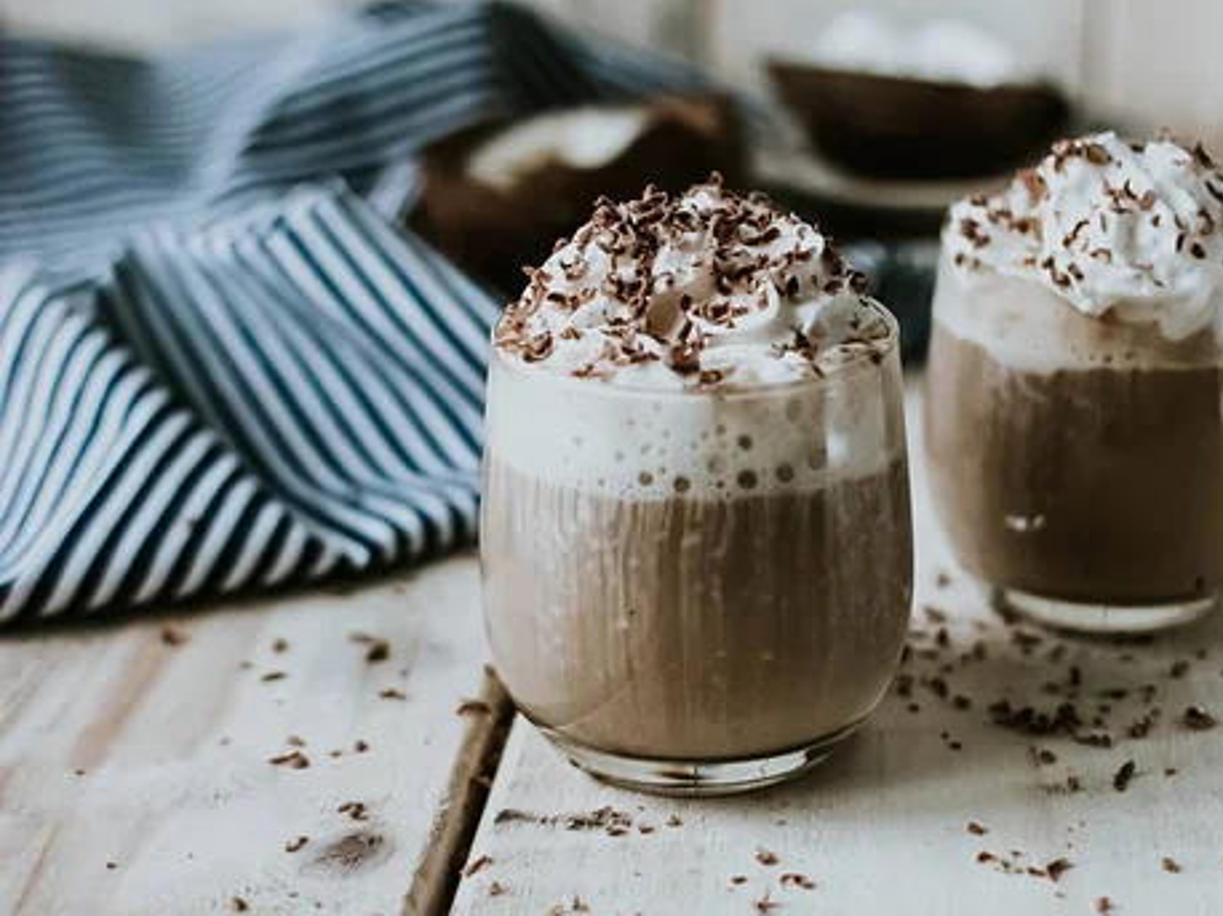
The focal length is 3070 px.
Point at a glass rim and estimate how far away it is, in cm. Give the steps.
Position in the image: (719, 393)
Endpoints: (495, 361), (895, 356)
Apparent size = √((895 - 495)² + (361 - 356)²) = 400 px
Actual size ≈ 8.5 cm
Depth = focal length · actual size / apparent size = 3070 · 8.5 / 400 = 65.2 cm
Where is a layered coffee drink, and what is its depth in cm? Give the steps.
Position in the image: (695, 495)
Endpoints: (695, 190), (700, 789)
Apparent size = √((700 - 695)² + (789 - 190)²) = 599 px
Actual size ≈ 12.4 cm
Depth = focal length · actual size / apparent size = 3070 · 12.4 / 599 = 63.6 cm
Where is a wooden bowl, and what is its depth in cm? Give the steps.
Position in the image: (564, 188)
Endpoints: (417, 231), (741, 132)
Apparent size = √((741 - 417)² + (231 - 132)²) = 339 px
Actual size ≈ 10.5 cm
Depth = focal length · actual size / apparent size = 3070 · 10.5 / 339 = 95.1 cm
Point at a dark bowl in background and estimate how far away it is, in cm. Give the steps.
Position in the image: (917, 121)
Endpoints: (786, 105), (1056, 134)
Apparent size = √((1056 - 786)² + (134 - 105)²) = 272 px
Actual size ≈ 9.7 cm
Depth = focal length · actual size / apparent size = 3070 · 9.7 / 272 = 109.5 cm
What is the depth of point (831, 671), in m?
0.65
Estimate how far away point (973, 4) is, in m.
1.26
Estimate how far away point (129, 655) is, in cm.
73.4
